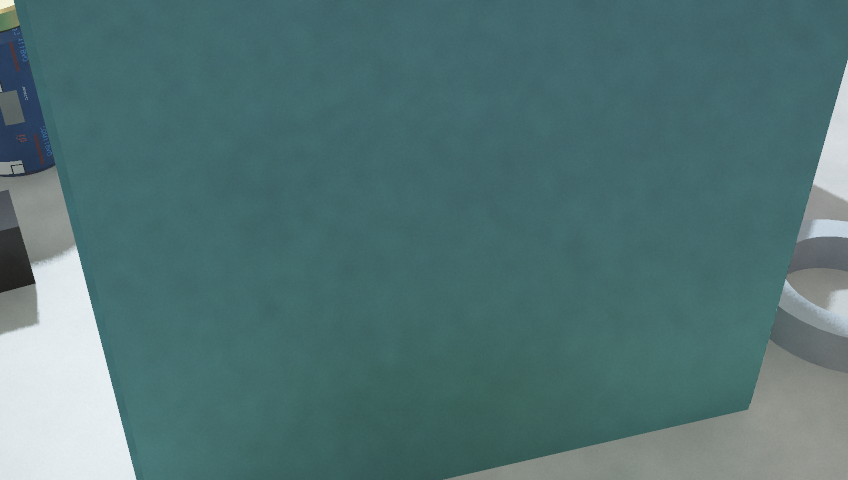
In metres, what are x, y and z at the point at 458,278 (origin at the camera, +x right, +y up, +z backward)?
(0.014, -0.016, -0.402)

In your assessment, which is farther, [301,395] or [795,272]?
[795,272]

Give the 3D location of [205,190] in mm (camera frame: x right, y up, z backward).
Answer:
(-76, 17, -345)

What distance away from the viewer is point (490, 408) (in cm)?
45.4

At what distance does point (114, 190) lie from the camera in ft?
1.098

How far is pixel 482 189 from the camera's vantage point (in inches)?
14.93

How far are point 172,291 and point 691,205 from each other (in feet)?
0.700

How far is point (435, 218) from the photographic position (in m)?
0.381

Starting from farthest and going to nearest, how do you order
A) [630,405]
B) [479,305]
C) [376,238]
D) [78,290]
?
[78,290] → [630,405] → [479,305] → [376,238]

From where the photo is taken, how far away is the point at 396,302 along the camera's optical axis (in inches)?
15.75

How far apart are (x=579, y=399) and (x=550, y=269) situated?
0.281 feet

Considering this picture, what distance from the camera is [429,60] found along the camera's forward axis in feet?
1.116

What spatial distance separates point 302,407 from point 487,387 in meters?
0.084

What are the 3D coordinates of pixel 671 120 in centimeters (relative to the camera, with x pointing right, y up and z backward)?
(9.6, 4.6, -38.6)

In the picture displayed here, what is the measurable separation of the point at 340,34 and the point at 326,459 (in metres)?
0.203

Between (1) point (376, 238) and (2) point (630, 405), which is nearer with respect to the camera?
(1) point (376, 238)

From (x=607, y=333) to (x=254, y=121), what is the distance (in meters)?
0.197

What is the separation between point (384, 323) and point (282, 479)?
0.308ft

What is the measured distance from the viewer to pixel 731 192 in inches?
16.44

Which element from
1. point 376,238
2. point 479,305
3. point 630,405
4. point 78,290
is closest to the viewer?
point 376,238

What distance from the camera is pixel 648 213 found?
41.1 cm

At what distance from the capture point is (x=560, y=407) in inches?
18.40
